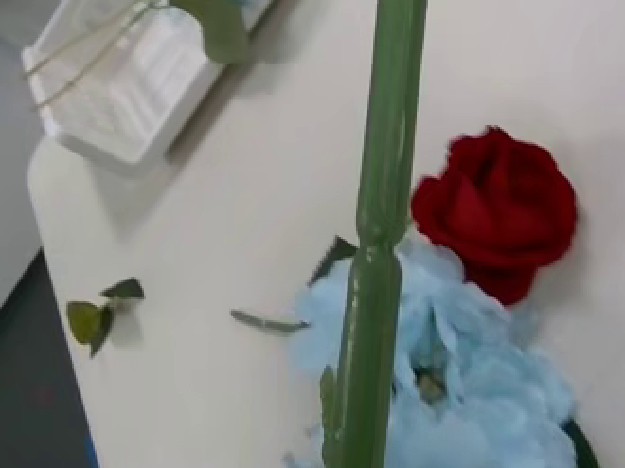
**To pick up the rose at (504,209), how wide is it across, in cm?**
My estimate is 8.0 cm.

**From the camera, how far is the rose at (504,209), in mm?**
About 395 mm.

